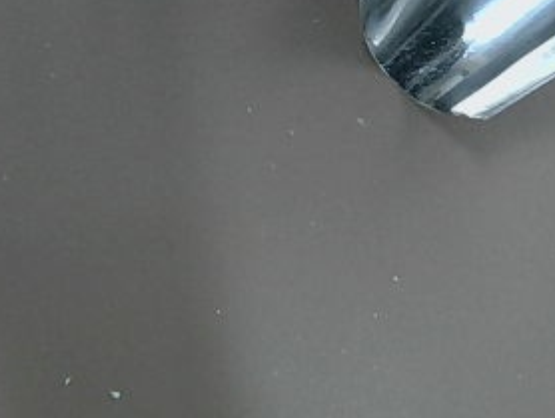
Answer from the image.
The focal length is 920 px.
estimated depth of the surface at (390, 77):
13.8 inches
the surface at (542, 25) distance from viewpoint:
13.0 inches
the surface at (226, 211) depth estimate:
14.3 inches
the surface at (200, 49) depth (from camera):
14.2 inches
